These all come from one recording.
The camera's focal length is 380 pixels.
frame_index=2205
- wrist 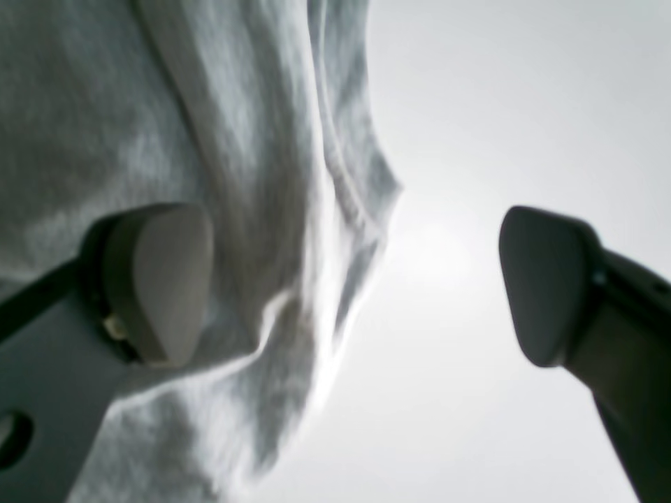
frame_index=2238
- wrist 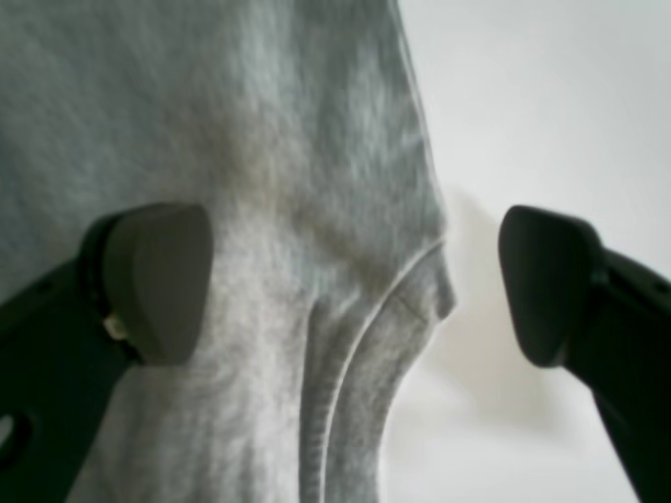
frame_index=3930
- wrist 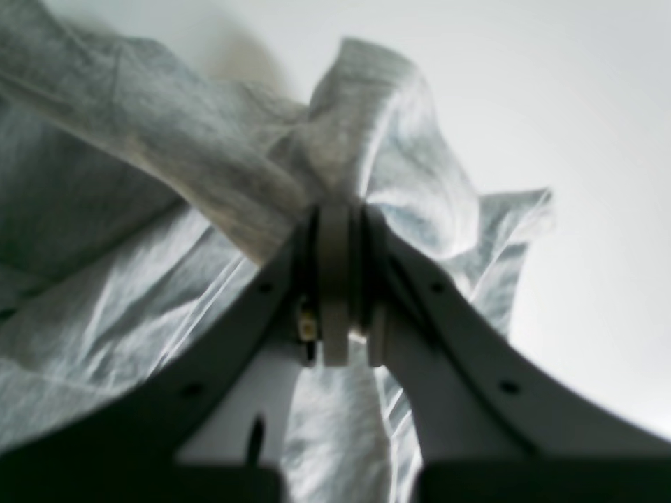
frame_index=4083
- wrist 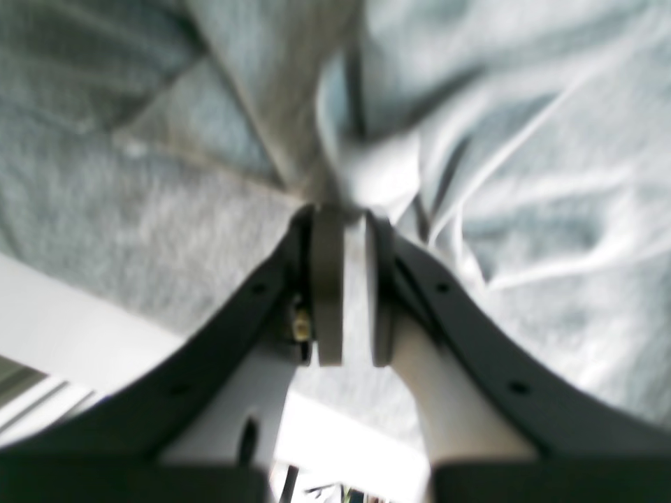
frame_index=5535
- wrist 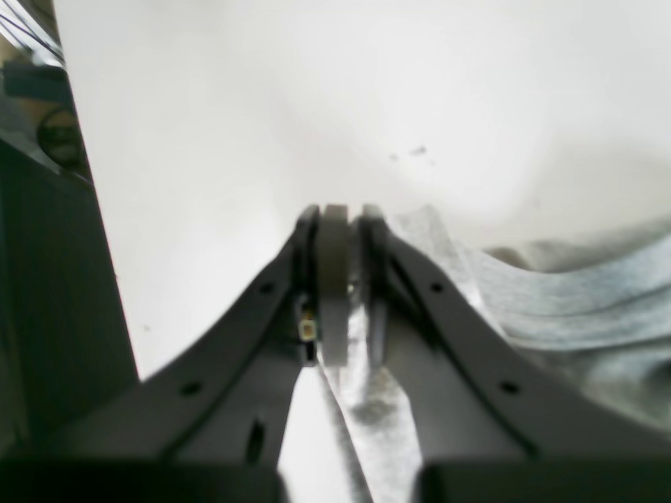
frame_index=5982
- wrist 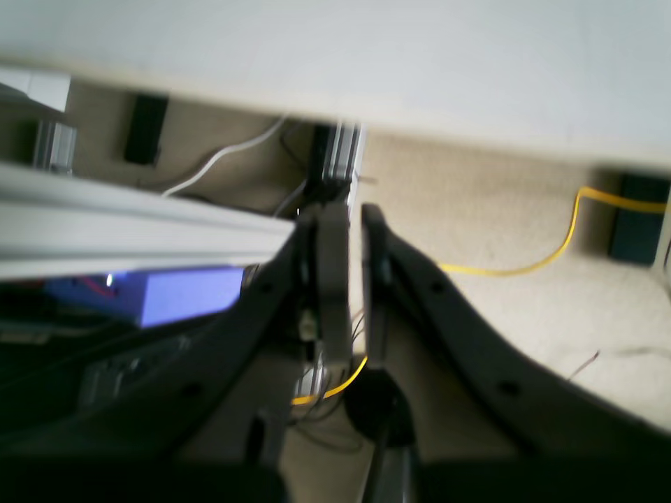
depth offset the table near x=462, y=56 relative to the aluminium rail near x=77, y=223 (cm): -8.3
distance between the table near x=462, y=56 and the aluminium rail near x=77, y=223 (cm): 21.0
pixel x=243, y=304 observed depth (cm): 7.9
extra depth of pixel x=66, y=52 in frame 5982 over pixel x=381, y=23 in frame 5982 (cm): 3.1
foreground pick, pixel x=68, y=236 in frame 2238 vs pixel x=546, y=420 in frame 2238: pixel x=68, y=236 in frame 2238
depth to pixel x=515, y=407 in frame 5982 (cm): 5.3
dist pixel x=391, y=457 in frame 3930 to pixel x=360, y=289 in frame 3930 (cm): 16.3
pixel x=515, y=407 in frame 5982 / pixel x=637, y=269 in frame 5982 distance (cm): 93.7
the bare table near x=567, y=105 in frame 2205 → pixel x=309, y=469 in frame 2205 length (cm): 26.1
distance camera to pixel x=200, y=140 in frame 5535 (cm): 25.5
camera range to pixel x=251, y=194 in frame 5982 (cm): 95.2
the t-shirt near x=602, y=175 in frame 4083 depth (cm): 10.9
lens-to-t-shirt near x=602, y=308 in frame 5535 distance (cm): 18.5
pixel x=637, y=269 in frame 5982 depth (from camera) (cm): 76.8
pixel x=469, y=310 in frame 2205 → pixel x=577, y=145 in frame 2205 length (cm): 11.7
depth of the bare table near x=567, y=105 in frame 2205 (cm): 21.5
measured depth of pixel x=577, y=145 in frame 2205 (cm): 22.0
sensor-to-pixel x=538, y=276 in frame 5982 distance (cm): 80.9
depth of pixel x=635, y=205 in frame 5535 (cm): 22.3
